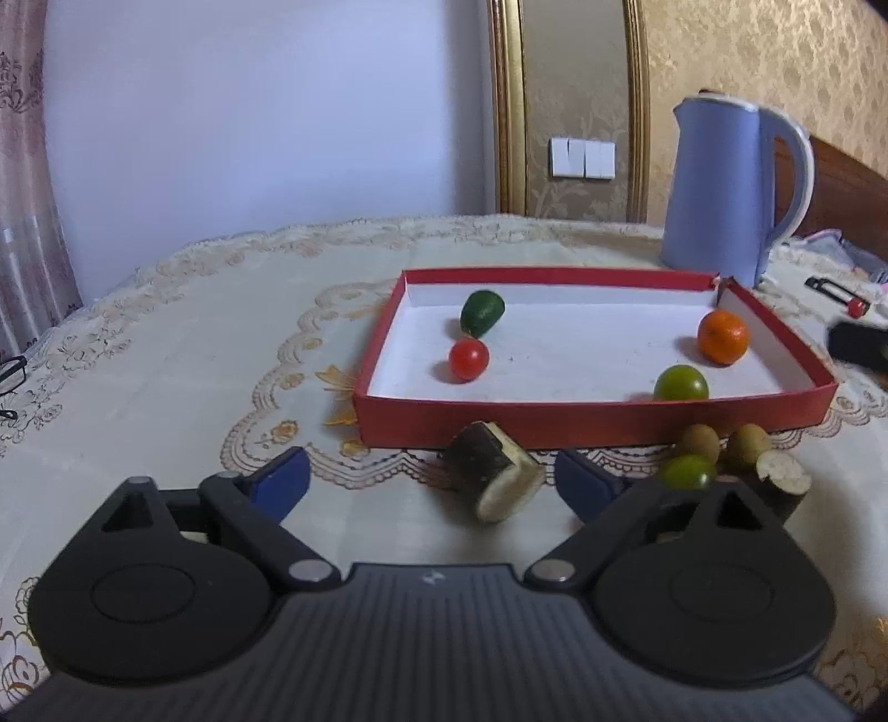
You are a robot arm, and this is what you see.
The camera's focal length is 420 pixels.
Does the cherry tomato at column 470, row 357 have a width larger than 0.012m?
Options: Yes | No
Yes
